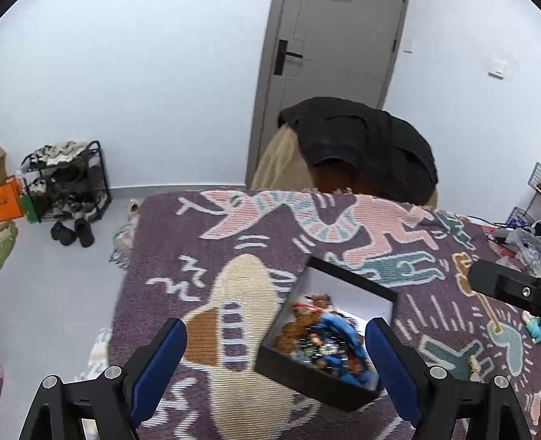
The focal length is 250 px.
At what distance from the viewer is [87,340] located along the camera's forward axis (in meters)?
0.808

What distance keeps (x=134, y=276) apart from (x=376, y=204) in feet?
1.354

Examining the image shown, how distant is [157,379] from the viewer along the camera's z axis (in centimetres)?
7.0

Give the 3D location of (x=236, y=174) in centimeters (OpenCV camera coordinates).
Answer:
(-23.9, -32.3, 175.1)

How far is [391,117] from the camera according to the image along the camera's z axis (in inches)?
26.15

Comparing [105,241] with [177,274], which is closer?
[177,274]

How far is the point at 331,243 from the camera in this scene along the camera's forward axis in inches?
14.53

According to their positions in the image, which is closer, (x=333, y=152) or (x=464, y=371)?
(x=464, y=371)

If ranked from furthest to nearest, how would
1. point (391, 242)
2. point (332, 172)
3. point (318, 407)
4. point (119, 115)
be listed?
point (119, 115), point (332, 172), point (391, 242), point (318, 407)

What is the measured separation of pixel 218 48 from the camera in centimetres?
120.0

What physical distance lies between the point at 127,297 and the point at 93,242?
1407 mm

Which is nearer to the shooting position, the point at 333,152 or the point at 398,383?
the point at 398,383

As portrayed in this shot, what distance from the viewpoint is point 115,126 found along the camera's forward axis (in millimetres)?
1323

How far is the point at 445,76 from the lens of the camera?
0.954 meters

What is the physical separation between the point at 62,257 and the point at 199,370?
1.528 m

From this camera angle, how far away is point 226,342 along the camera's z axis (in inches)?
8.67

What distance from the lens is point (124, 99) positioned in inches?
48.77

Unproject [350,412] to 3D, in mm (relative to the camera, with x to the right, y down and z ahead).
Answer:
(74, 174, 171)

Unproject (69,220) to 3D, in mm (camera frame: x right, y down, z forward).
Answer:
(-1392, -52, 1332)

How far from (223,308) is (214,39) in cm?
149.9

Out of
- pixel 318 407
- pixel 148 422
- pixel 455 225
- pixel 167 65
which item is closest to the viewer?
pixel 148 422

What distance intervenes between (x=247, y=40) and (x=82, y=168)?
1.263 meters

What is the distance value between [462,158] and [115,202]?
2.195 meters
